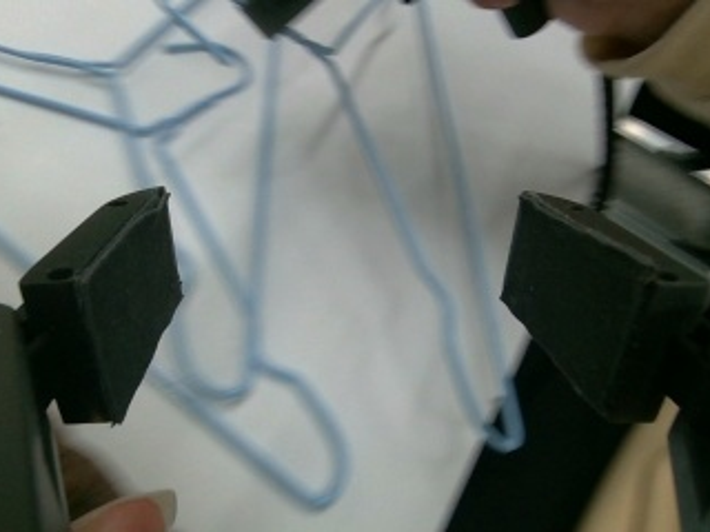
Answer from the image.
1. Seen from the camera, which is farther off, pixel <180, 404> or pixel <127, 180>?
pixel <127, 180>
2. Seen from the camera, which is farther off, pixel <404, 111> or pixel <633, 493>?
pixel <404, 111>
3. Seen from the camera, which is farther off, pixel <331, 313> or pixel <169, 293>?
pixel <331, 313>
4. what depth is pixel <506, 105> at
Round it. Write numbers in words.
thirty-nine centimetres
